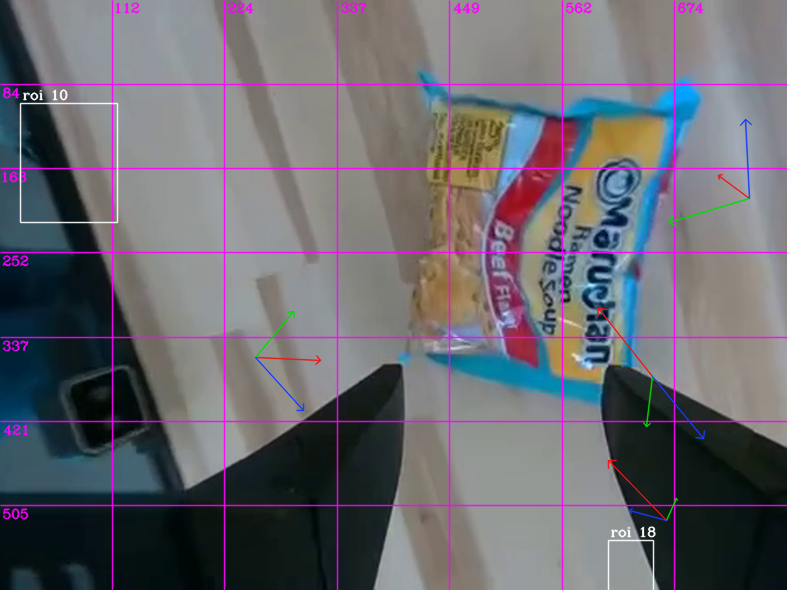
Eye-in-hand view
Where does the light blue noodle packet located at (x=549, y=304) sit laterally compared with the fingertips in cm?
right by 2.9 centimetres
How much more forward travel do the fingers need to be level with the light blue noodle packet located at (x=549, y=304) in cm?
12.3 centimetres
